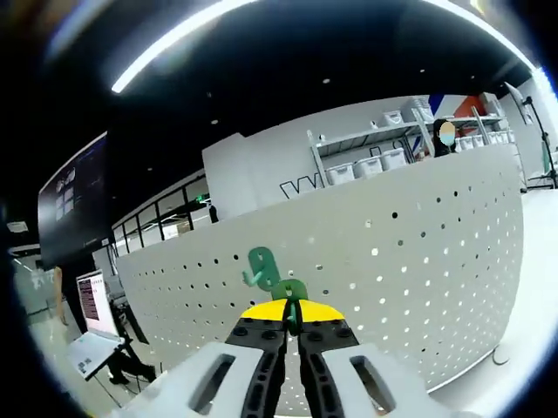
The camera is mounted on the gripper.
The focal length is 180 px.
Checking: how far is the green hook at (273, 276) from the white perforated mounting plate at (418, 260)? around 0.14 m
Depth of the white perforated mounting plate at (418, 260) from the viewer? around 0.14 m
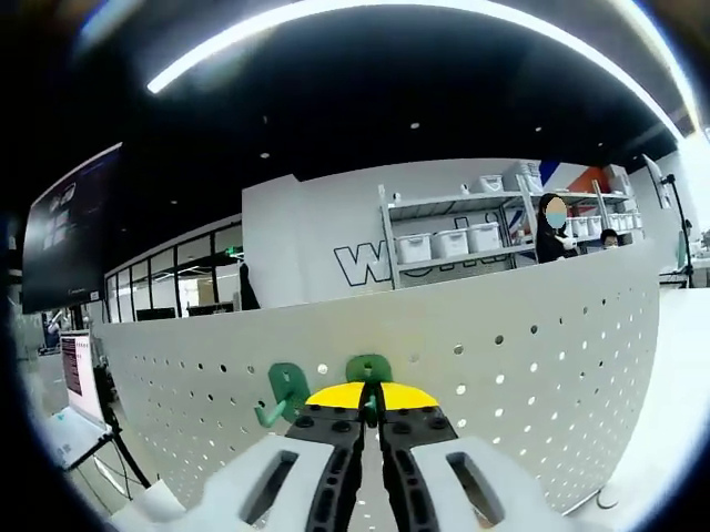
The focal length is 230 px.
Checking: how far is the green hook at (367, 369) from the plate at (521, 366)? around 0.10 m
Depth of the green hook at (367, 369) from the viewer? around 0.12 m
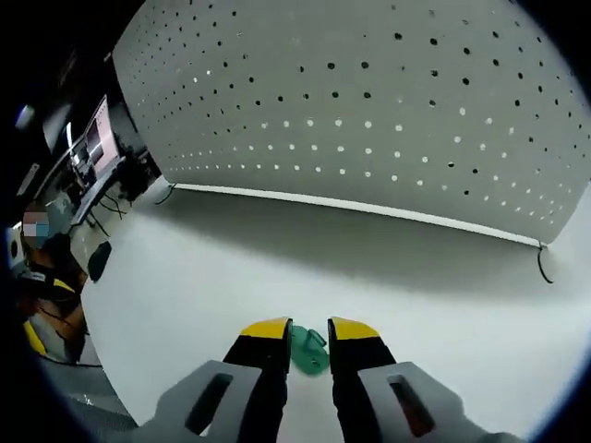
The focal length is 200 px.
Checking: how far is the pegboard at (369, 111) from the small green hook assembly at (309, 353)? around 0.19 m
Depth of the small green hook assembly at (309, 353) from the viewer? around 0.13 m
